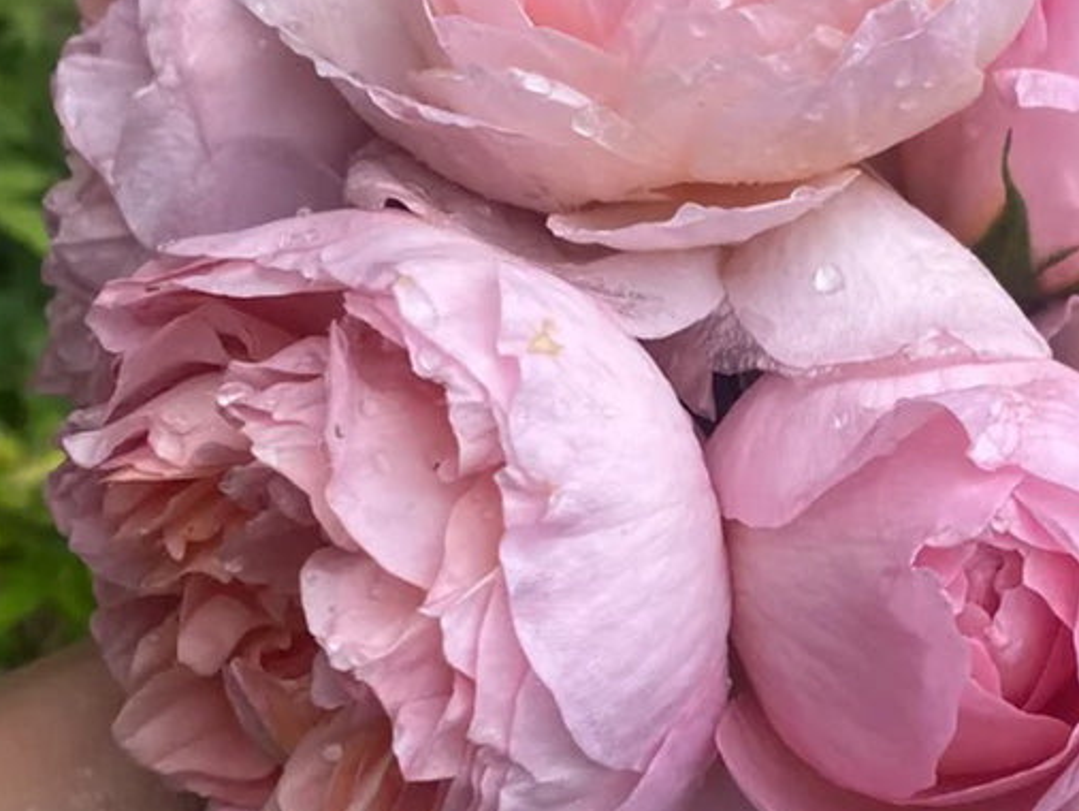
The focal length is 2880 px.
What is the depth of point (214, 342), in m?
0.357
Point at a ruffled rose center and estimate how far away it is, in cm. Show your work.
Location: (1009, 656)
Edges: (1003, 543), (1011, 773)
Span in the image = sqrt((1011 - 1003)**2 + (773 - 543)**2) = 230 px
Real span ~ 2.8 cm
Distance = focal length * real span / span in the image = 2880 * 2.8 / 230 = 35.1 cm
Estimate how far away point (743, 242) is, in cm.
36.9
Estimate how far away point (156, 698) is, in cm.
37.4
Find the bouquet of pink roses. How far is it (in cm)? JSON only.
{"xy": [854, 402], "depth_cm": 34.9}
